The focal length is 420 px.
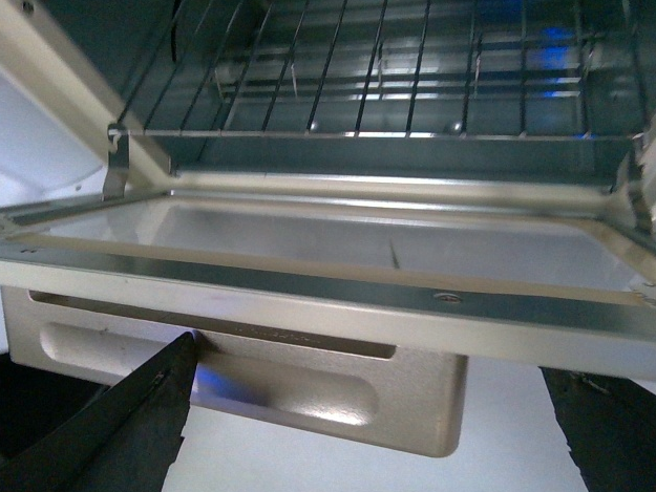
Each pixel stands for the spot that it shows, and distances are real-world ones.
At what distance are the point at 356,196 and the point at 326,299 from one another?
0.16m

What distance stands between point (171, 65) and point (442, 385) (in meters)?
0.25

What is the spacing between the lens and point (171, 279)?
9.0 centimetres

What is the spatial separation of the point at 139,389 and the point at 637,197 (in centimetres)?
20.6

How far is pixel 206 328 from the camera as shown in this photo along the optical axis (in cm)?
9.8

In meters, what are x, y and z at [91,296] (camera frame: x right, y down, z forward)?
(-0.055, 0.012, 0.096)

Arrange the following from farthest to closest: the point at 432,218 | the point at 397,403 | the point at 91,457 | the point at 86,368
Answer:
the point at 432,218
the point at 86,368
the point at 397,403
the point at 91,457

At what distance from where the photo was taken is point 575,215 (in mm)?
208

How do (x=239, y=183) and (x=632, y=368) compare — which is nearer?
(x=632, y=368)

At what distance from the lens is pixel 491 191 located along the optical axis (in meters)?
0.21

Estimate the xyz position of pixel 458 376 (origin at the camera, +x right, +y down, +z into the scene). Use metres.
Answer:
(0.027, 0.027, 0.086)

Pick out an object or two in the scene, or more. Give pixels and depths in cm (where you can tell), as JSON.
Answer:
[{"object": "wire rack", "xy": [390, 67]}, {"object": "bar handle", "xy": [254, 378], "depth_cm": 9.7}]

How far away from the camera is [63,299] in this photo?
0.11 m

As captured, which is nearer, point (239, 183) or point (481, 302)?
point (481, 302)

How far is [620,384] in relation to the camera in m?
0.08

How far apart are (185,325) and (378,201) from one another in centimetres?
15.1

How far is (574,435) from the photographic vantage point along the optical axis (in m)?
0.09

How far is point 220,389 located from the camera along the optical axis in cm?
9.9
